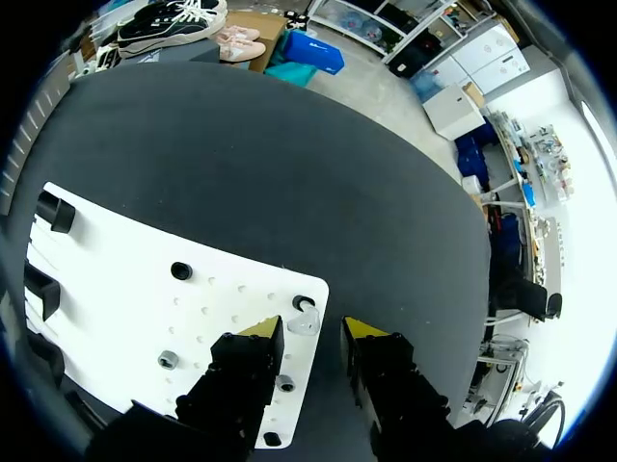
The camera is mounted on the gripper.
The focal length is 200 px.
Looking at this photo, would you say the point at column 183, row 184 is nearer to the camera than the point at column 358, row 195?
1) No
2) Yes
2

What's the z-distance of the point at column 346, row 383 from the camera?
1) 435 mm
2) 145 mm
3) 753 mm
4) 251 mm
2

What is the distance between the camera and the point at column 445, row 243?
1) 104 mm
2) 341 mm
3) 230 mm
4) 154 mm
3

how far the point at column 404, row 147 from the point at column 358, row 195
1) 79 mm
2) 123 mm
2

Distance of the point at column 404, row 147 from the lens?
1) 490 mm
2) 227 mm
2

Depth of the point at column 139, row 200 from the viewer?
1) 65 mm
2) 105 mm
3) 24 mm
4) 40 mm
2

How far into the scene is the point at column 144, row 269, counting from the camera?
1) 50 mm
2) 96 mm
2

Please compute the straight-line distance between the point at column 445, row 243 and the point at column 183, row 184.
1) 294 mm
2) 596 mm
1

